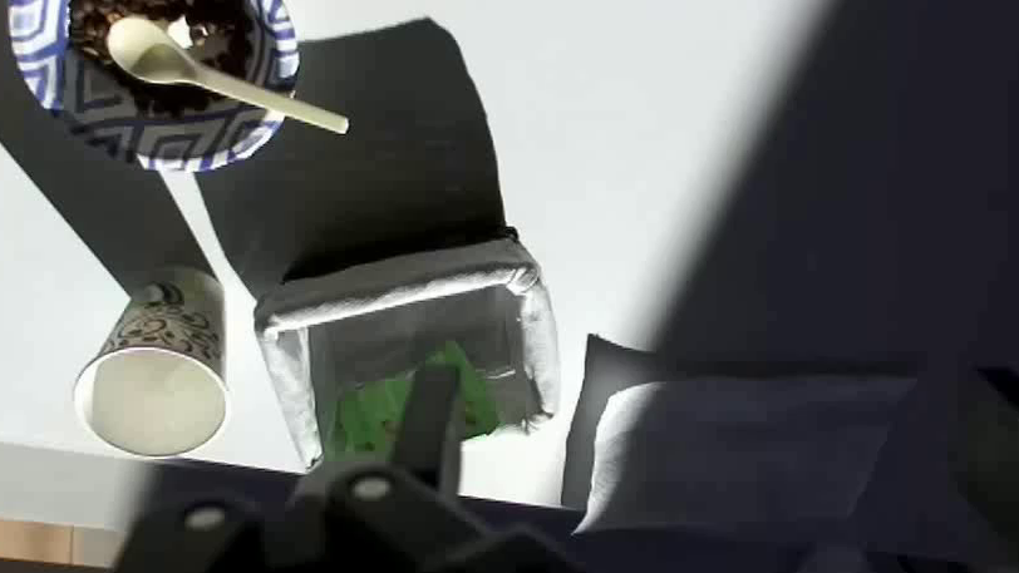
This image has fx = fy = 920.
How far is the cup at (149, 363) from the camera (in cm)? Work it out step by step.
Real size ≈ 10.7 cm
Edges: (145, 286), (154, 457)
Size in the image = √((154 - 145)² + (457 - 286)²) = 171 px
Depth = focal length · real size / size in the image = 920 · 10.7 / 171 = 57.6 cm
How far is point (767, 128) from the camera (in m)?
0.631
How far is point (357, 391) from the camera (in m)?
0.638
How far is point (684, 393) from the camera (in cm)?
75.9
